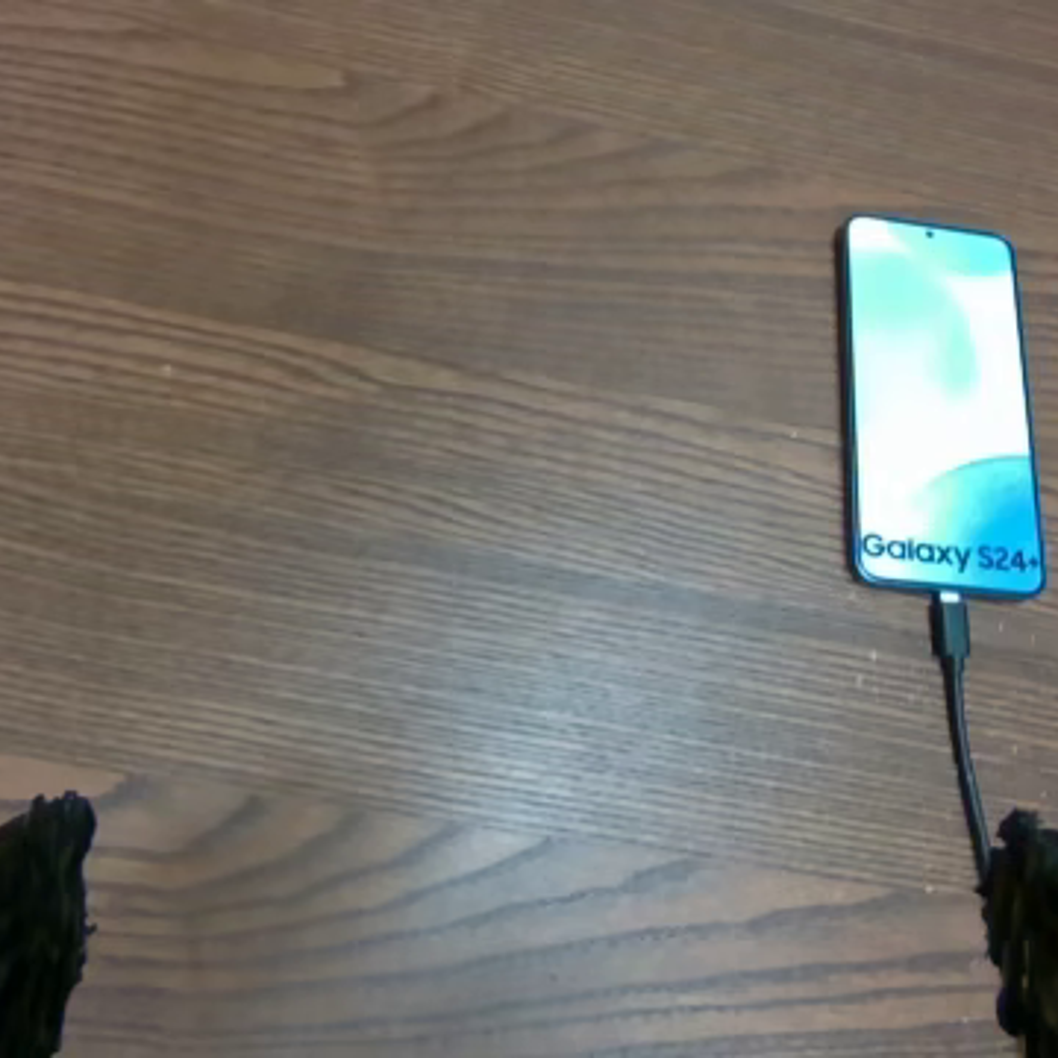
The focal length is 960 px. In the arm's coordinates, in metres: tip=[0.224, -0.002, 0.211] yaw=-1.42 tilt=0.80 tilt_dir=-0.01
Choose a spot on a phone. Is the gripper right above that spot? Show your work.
Phone: pixel (941, 451)
Going straight down, the gripper lands at: (434, 860)
Gap right in the image ≈ 0.187 m
Gap up in the image ≈ 0.150 m
Image right, in the arm's axes = (cos(yaw), sin(yaw)) = (cos(-1.42), sin(-1.42)) = (0.150, -0.989)
Image up, in the arm's axes = (-sin(yaw), cos(yaw)) = (0.989, 0.150)
Move = gap right * image right + gap up * image up = 0.187 * (0.150, -0.989) + 0.150 * (0.989, 0.150) = (0.176, -0.162) m
New position = tip + move = (0.224, -0.002) + (0.176, -0.162) = (0.400, -0.164) m
Length of the move = sqrt(0.176^2 + (-0.162)^2) = 0.239 m
Lined up (within 0.02 m)? 0.239 >= 0.02, so no
